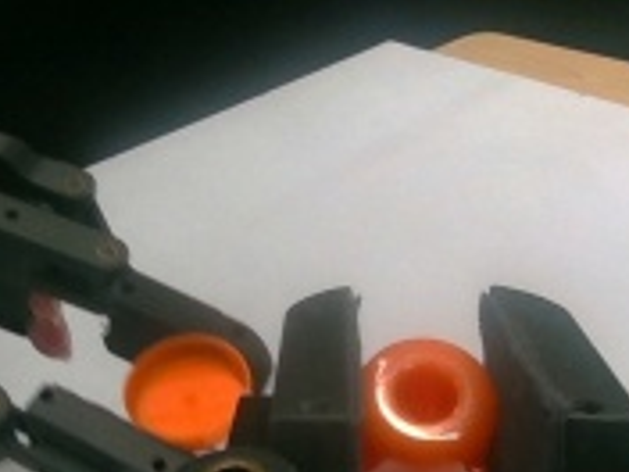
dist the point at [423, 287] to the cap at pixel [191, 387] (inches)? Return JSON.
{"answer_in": 7.9}
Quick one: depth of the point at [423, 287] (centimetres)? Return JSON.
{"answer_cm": 35.2}
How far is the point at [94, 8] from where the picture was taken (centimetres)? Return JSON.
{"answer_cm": 60.2}
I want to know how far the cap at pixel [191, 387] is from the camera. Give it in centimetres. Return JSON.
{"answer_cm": 16.7}
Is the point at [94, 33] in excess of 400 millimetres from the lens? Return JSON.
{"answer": true}
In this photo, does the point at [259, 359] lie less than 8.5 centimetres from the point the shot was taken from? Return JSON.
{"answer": false}
